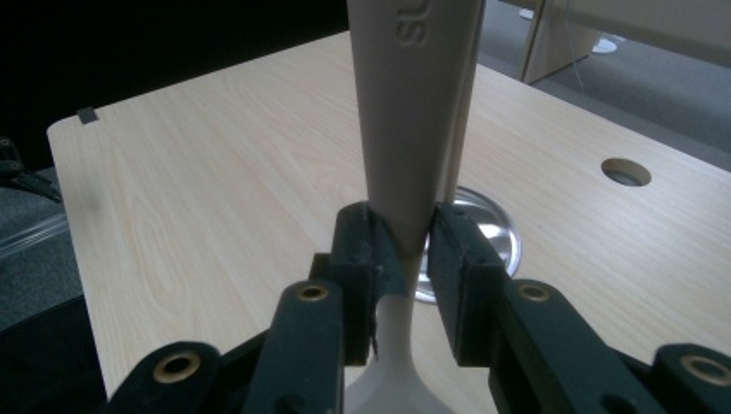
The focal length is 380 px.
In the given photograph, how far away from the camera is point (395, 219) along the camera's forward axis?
93 millimetres

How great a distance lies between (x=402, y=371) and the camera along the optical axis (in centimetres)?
10.8

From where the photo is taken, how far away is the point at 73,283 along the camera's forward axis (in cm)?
115.6

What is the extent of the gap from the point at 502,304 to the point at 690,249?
0.380 m

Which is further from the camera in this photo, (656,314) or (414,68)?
(656,314)

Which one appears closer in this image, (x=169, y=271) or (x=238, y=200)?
(x=169, y=271)

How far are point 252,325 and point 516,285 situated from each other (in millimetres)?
267

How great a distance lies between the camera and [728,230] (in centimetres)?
35.1

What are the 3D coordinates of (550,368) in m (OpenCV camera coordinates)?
(0.027, 0.023, 0.053)

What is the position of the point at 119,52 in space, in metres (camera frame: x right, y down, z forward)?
(-0.424, -0.270, 0.644)

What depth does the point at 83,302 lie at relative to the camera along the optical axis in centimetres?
55.0

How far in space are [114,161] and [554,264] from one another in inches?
19.89

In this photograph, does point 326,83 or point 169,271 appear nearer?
point 169,271

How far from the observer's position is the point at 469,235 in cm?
8.6

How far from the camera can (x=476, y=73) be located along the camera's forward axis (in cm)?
58.7

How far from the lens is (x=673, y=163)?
16.71 inches

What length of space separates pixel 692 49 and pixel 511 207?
1528 millimetres
